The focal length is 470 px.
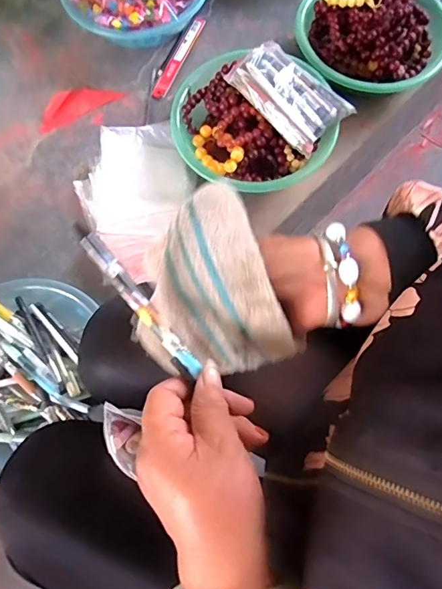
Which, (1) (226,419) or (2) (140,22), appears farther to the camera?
(2) (140,22)

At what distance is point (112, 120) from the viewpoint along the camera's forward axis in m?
0.751

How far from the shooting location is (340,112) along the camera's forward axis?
640mm

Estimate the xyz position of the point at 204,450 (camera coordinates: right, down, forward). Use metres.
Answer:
(-0.009, 0.085, 0.260)

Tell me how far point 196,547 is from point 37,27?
90.4cm

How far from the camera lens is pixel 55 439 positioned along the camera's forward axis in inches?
16.88

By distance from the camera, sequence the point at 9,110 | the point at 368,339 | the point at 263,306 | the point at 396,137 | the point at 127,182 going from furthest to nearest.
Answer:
the point at 396,137 > the point at 9,110 > the point at 127,182 > the point at 263,306 > the point at 368,339

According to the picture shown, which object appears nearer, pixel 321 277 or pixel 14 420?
pixel 321 277

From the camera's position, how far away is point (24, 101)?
0.789 meters

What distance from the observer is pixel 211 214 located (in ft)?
1.042

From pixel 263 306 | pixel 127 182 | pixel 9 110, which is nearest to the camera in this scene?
pixel 263 306

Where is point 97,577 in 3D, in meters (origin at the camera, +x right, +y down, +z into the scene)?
(-0.098, 0.224, 0.382)

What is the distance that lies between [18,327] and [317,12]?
0.657m

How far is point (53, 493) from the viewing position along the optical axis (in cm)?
39.9

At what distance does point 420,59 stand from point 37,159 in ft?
2.071

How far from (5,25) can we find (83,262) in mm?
499

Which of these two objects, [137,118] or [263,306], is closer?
[263,306]

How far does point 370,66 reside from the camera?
2.338 ft

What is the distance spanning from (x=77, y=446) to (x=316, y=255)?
0.283 metres

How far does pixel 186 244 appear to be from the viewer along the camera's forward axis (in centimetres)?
31.2

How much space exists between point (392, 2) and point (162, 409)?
28.84 inches

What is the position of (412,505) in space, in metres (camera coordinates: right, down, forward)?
(0.081, 0.089, 0.199)

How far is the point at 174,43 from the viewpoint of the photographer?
31.85 inches
